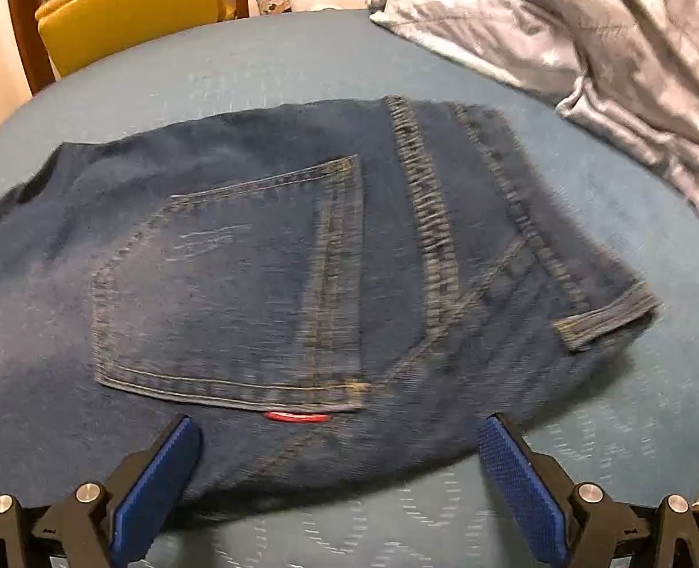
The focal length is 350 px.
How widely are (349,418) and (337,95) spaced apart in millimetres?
334

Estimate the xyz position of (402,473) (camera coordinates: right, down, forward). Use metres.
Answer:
(0.019, 0.066, 0.110)

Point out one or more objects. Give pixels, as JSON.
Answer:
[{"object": "crumpled grey-blue blanket", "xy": [626, 47]}, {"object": "yellow chair", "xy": [128, 7]}]

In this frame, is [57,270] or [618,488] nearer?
[618,488]

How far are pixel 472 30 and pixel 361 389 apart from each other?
23.43 inches

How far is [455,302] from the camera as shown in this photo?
0.433 ft

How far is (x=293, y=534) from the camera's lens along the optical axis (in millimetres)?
95

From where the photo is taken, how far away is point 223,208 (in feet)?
0.553

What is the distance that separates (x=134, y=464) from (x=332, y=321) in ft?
0.271

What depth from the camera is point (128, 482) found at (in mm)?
64

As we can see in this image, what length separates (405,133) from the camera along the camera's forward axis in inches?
7.27

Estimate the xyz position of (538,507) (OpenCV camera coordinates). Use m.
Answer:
(0.046, 0.052, 0.063)

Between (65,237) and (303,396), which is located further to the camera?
(65,237)

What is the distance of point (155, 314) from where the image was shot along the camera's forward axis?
0.131 metres

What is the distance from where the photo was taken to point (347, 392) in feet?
0.365

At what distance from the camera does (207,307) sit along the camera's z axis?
13.1 cm

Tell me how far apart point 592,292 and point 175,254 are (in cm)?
19.0

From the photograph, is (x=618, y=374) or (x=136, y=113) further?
(x=136, y=113)
